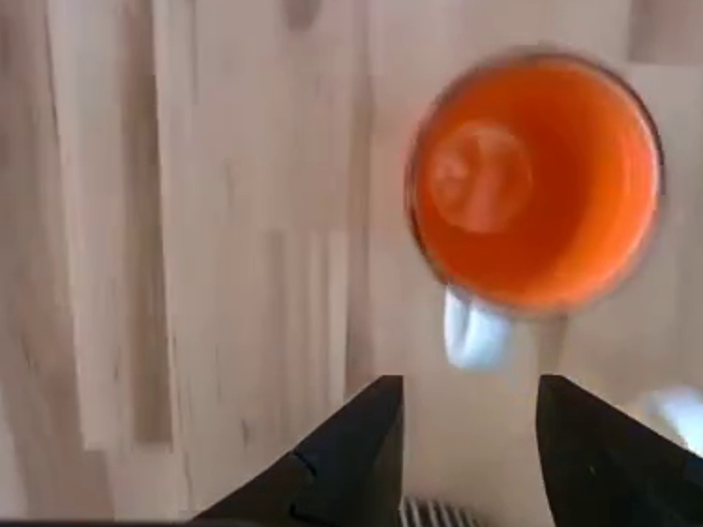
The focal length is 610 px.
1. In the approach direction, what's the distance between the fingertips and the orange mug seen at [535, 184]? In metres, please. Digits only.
0.17
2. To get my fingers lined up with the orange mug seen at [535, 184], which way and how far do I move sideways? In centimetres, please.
4 to the right
